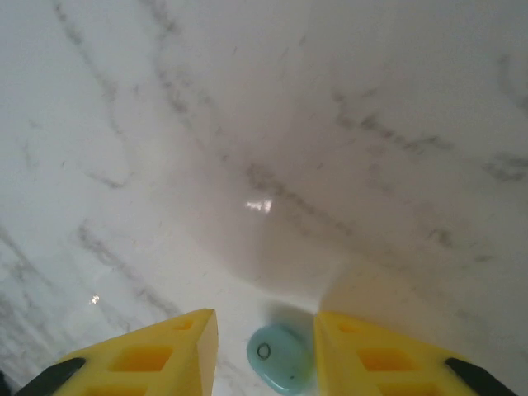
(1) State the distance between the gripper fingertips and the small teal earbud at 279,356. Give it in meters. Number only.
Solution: 0.010
